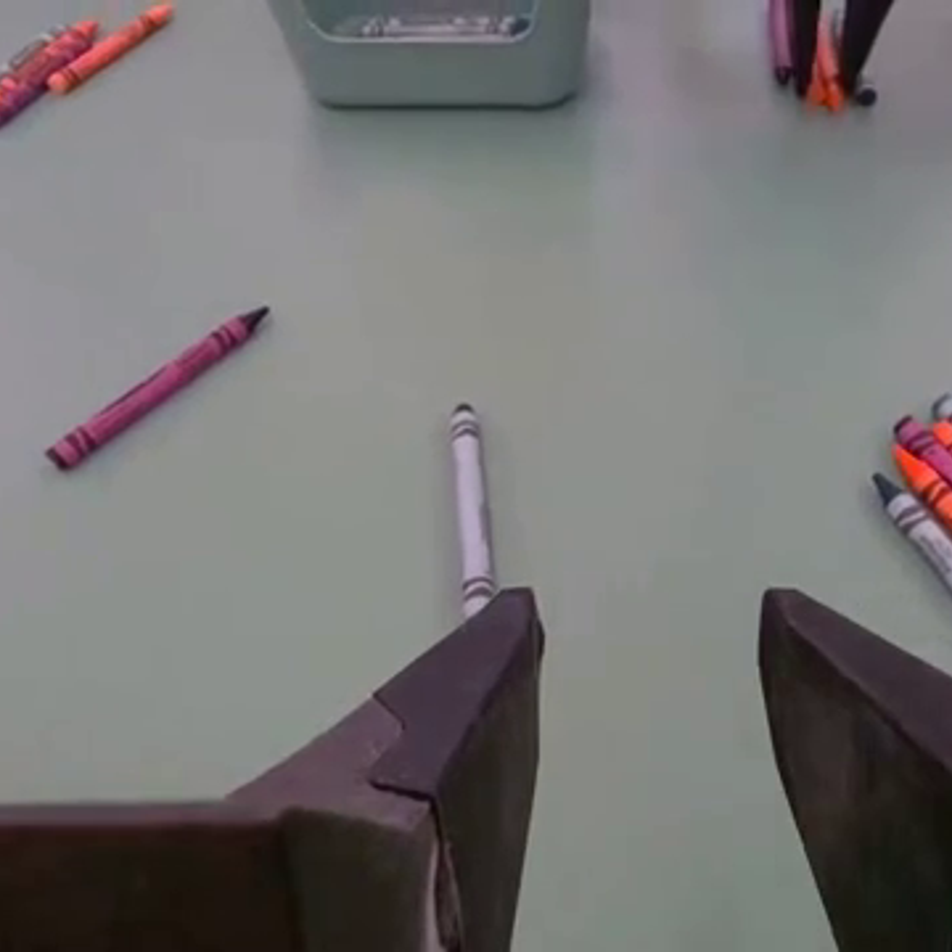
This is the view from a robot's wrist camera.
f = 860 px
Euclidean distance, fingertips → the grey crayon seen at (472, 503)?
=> 17.2 centimeters.
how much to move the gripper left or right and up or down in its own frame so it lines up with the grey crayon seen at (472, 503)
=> Left 4.3 centimeters; down 4.4 centimeters.
